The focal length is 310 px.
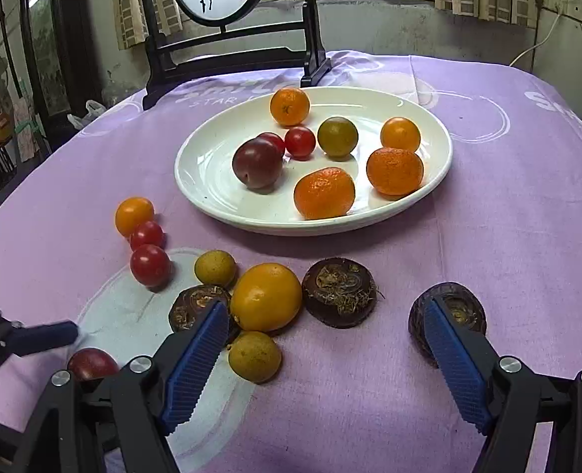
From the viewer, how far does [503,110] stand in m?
0.309

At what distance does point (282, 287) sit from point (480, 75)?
1.665 ft

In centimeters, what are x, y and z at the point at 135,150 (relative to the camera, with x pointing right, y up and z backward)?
(-22.2, 11.6, -38.3)

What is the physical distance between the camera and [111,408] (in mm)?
64

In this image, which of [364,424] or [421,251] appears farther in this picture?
[421,251]

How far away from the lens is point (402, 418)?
0.124m

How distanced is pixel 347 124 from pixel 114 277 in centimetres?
24.3

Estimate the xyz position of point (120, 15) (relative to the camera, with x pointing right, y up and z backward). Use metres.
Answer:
(-0.745, 0.885, -0.885)

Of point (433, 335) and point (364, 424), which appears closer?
point (433, 335)

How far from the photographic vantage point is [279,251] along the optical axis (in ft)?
0.712

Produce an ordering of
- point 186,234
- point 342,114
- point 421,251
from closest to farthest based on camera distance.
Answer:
point 421,251 < point 186,234 < point 342,114

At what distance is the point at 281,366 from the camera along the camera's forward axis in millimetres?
157

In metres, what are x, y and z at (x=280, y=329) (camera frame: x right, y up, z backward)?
(-0.007, -0.054, -0.173)

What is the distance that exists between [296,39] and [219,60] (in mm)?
639

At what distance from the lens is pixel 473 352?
0.075m

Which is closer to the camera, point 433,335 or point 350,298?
point 433,335

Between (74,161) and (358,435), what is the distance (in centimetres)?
52.5

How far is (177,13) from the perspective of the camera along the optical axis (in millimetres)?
942

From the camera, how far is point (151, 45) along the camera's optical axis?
19.75 inches

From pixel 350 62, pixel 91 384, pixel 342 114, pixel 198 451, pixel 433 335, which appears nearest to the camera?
pixel 91 384

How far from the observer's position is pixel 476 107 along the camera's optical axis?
32.2 centimetres

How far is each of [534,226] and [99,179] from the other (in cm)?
47.7

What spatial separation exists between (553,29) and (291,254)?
1200mm
